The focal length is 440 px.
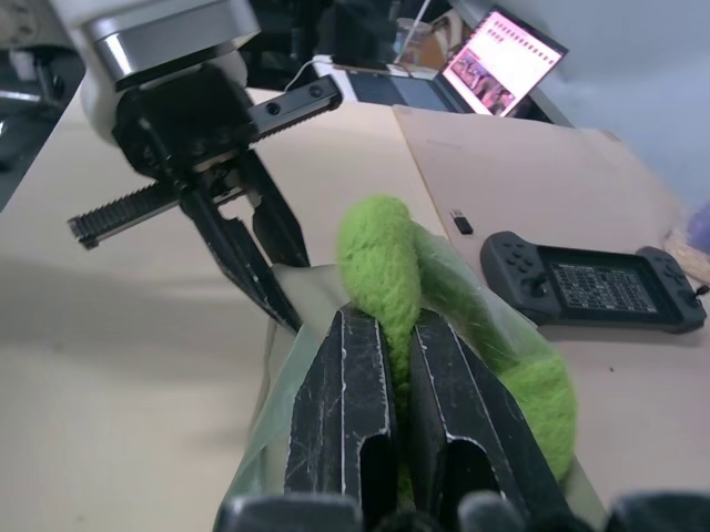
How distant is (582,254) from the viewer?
16.41 inches

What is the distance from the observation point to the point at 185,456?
0.25m

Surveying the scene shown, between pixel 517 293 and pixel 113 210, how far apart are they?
30.1cm

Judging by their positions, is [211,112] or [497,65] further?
[497,65]

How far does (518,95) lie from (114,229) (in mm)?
962

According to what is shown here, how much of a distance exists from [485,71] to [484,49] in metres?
0.07

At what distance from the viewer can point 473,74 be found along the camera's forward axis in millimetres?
1061

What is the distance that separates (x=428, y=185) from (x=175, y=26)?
398mm

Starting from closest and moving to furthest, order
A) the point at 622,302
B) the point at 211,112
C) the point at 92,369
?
the point at 211,112
the point at 92,369
the point at 622,302

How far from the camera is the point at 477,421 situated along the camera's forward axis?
0.06 meters

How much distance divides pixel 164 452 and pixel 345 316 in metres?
0.22

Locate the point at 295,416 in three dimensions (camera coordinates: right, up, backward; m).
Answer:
(-0.008, -0.022, -0.065)

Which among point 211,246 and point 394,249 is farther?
point 211,246

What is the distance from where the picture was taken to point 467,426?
0.198 feet

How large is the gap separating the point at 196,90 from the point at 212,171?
31mm

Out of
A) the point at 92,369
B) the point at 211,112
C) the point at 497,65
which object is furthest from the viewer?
the point at 497,65

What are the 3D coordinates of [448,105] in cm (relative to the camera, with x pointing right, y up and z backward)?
(24.0, 39.9, -107.5)

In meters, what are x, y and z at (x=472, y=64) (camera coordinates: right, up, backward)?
(0.298, 0.501, -1.074)

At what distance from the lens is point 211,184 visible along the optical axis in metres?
0.18

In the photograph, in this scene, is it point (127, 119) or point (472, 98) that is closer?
point (127, 119)

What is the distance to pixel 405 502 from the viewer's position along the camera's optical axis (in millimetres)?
70

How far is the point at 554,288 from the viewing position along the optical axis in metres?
0.38

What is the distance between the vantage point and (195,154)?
0.531 ft
